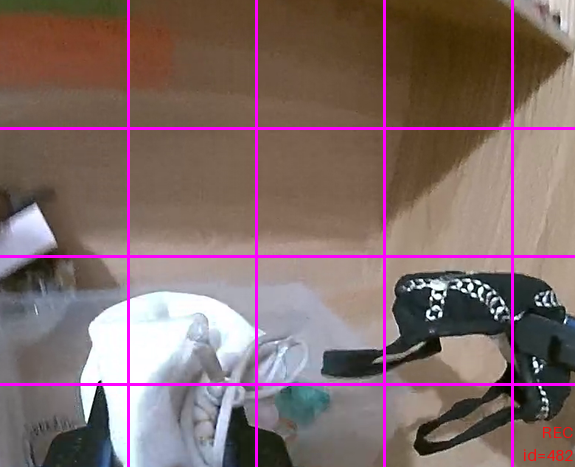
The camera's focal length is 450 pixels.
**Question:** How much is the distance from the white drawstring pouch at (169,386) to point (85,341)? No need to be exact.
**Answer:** Approx. 25 centimeters

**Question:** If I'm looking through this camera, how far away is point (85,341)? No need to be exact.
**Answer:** Approx. 30 centimeters

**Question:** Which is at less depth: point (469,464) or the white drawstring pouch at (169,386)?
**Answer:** The white drawstring pouch at (169,386)

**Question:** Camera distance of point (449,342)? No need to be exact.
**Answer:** Approx. 51 centimeters

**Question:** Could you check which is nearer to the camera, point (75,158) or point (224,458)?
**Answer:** Point (224,458)

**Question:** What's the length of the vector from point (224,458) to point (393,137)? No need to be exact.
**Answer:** Approx. 53 centimeters

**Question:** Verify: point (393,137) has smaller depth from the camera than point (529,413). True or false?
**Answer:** False

